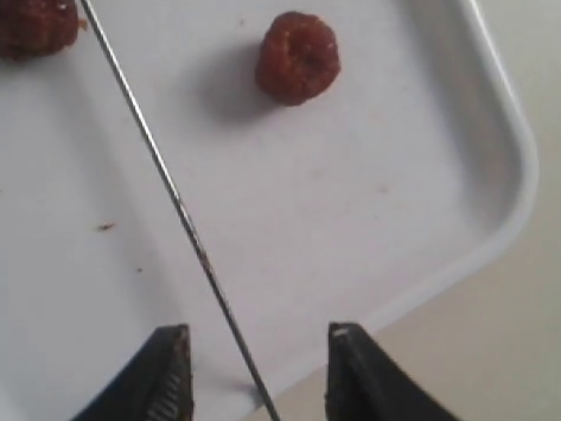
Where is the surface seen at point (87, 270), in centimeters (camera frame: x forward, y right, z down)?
(16.8, -5.6, 1.8)

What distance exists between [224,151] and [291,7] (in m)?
0.05

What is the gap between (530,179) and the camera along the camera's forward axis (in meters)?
0.20

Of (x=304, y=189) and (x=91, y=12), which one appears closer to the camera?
(x=91, y=12)

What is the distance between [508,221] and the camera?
0.647 feet

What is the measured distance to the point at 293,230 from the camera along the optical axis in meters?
0.18

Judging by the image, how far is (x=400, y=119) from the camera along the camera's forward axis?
189mm

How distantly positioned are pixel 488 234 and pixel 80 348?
134mm

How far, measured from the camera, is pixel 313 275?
0.19 metres

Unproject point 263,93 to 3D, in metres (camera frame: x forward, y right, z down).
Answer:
(0.176, -0.005, -0.035)

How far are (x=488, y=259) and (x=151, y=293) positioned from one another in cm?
11.1

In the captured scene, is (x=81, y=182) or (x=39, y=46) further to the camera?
(x=81, y=182)

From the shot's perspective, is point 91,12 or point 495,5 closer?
point 91,12

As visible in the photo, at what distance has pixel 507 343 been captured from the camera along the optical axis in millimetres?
211

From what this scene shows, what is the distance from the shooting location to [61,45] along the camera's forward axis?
5.73 inches

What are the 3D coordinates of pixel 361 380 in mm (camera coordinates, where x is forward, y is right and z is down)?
(101, 14, 29)

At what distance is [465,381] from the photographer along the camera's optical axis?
0.21 metres

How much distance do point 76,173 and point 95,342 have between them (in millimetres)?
50

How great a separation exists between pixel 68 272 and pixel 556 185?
16.4cm

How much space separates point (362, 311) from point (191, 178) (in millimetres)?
70

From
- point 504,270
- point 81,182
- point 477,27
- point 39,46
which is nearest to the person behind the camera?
point 39,46

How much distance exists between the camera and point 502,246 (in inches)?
7.86

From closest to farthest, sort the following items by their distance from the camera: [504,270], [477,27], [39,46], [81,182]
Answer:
[39,46]
[81,182]
[477,27]
[504,270]
